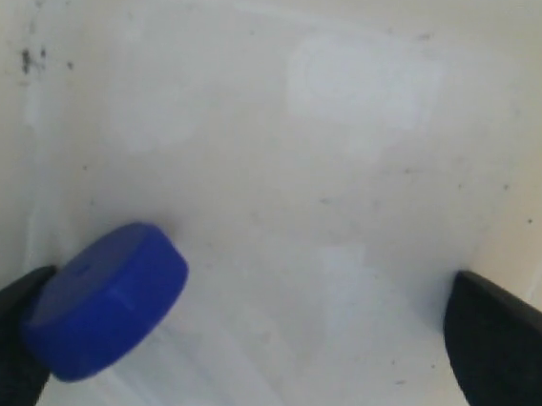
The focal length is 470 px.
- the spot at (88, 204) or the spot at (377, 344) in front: the spot at (88, 204)
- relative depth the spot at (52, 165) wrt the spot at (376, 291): -2.1 centimetres
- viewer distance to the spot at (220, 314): 12.0 centimetres
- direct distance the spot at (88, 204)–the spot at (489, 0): 9.5 centimetres
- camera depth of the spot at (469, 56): 9.9 centimetres
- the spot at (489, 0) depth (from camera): 9.5 centimetres
